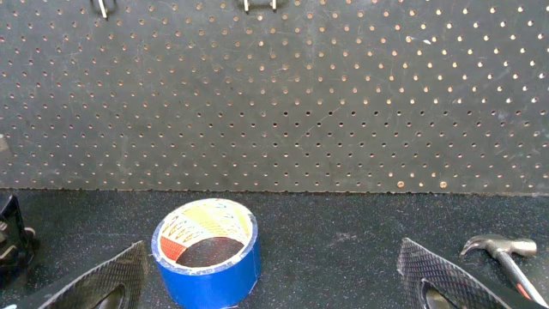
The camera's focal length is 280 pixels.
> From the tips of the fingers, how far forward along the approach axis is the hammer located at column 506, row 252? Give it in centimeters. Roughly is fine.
12
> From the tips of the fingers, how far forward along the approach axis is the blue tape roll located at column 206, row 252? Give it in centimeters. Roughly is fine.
13
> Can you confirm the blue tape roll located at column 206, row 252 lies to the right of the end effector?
No.
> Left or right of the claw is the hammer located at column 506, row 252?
right
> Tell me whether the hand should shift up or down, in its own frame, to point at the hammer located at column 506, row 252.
down
